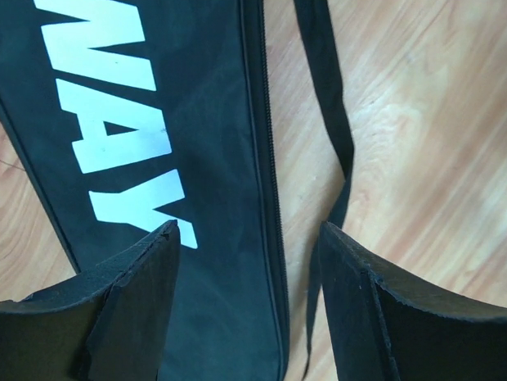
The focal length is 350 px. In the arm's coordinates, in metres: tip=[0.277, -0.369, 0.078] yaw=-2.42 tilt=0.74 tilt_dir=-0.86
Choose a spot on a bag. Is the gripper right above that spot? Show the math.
Bag: pixel (119, 71)
Going straight down, the gripper lands at: (248, 208)
Gap right in the picture ≈ -0.065 m
Gap up in the picture ≈ 0.070 m
Picture right, in the arm's axes = (cos(yaw), sin(yaw)) = (cos(-2.42), sin(-2.42)) = (-0.751, -0.661)
Picture up, in the arm's axes = (-sin(yaw), cos(yaw)) = (0.661, -0.751)
Move = gap right * picture right + gap up * picture up = -0.065 * (-0.751, -0.661) + 0.070 * (0.661, -0.751) = (0.095, -0.010) m
New position = tip + move = (0.277, -0.369) + (0.095, -0.010) = (0.372, -0.379) m
Length of the move = sqrt(0.095^2 + (-0.010)^2) = 0.096 m
Lined up (within 0.02 m)? 0.096 >= 0.02, so no
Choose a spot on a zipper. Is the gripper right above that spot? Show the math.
Zipper: pixel (254, 29)
Going straight down, the gripper lands at: (248, 208)
Gap right in the picture ≈ 0.002 m
Gap up in the picture ≈ 0.092 m
Picture right, in the arm's axes = (cos(yaw), sin(yaw)) = (cos(-2.42), sin(-2.42)) = (-0.751, -0.661)
Picture up, in the arm's axes = (-sin(yaw), cos(yaw)) = (0.661, -0.751)
Move = gap right * picture right + gap up * picture up = 0.002 * (-0.751, -0.661) + 0.092 * (0.661, -0.751) = (0.059, -0.070) m
New position = tip + move = (0.277, -0.369) + (0.059, -0.070) = (0.336, -0.439) m
Length of the move = sqrt(0.059^2 + (-0.070)^2) = 0.092 m
Lined up (within 0.02 m)? 0.092 >= 0.02, so no
